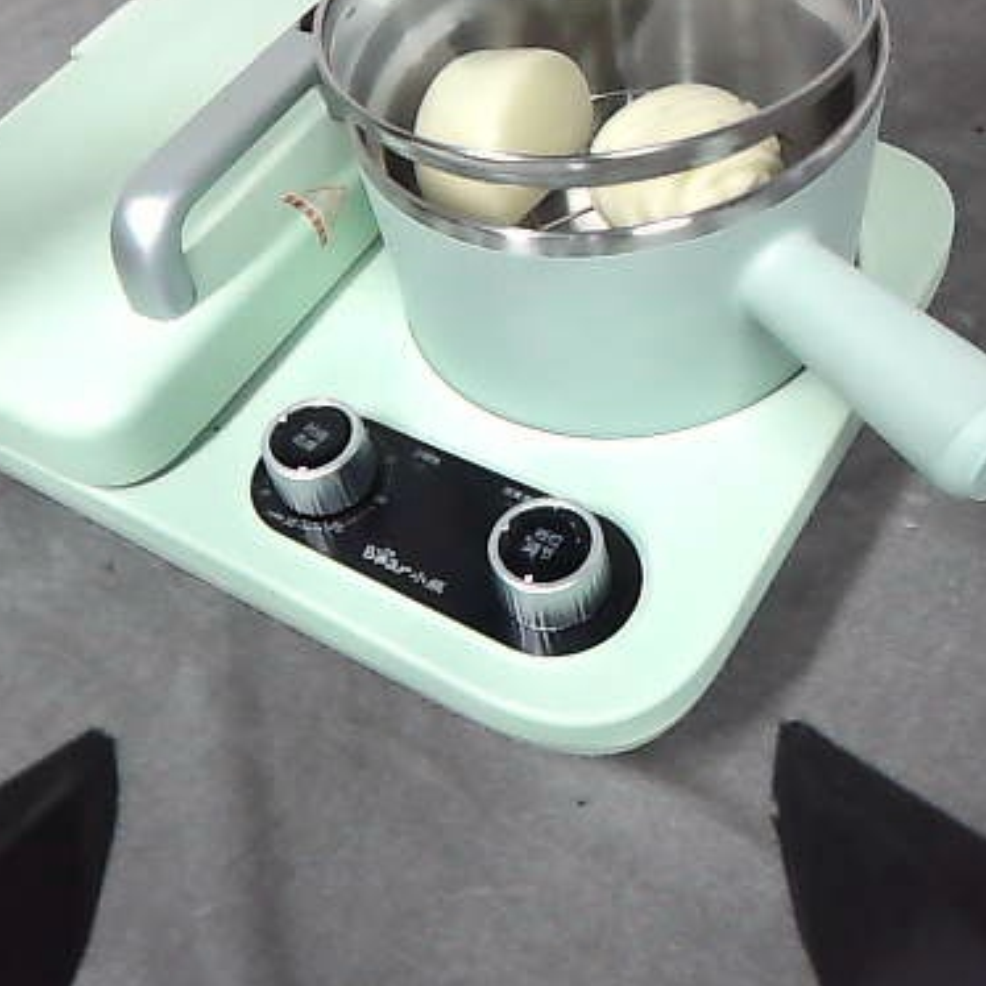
Estimate the straight-line distance from the gripper tips to the chrome handle at 154,201.
=> approximately 0.294 m
